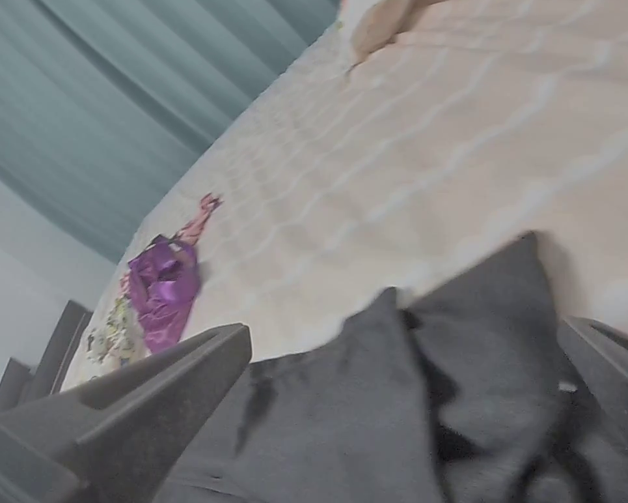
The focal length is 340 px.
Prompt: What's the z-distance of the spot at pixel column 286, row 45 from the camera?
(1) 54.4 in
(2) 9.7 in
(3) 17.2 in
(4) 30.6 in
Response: 1

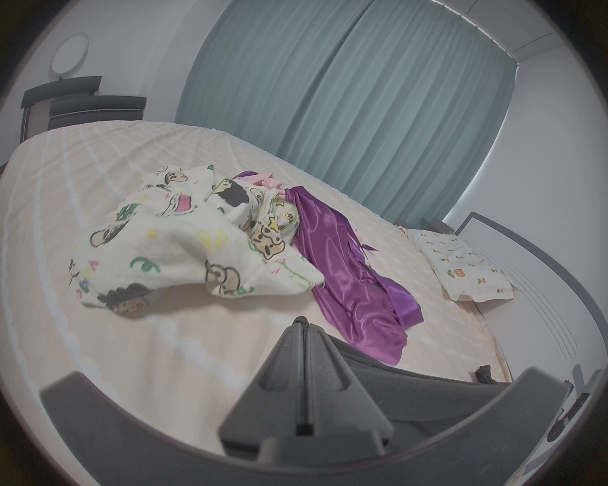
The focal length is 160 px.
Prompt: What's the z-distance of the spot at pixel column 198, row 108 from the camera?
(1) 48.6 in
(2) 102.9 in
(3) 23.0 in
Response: 1

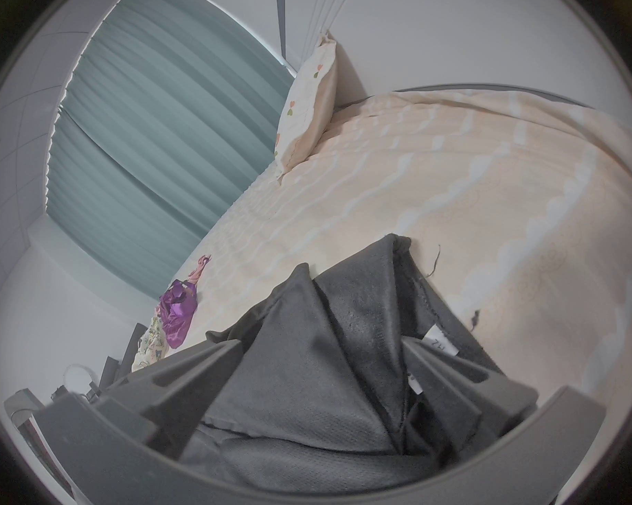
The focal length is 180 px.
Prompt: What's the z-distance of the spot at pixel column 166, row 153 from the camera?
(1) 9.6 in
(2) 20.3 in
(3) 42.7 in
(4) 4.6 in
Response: 3

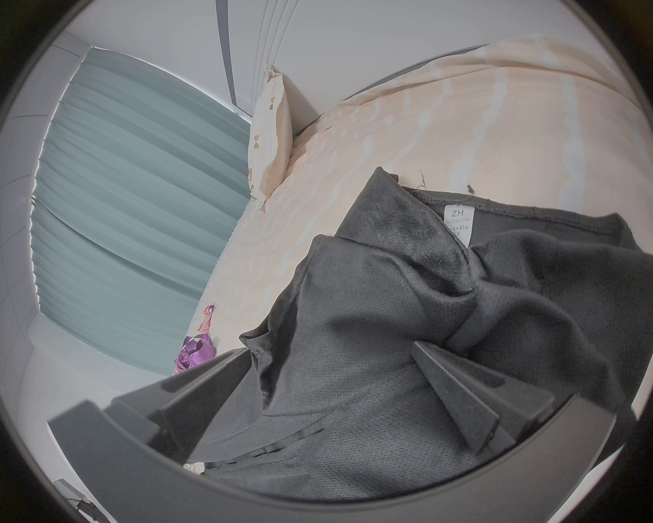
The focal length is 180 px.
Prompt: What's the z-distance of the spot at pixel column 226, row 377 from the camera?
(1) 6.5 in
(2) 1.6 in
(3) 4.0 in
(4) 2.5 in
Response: 4

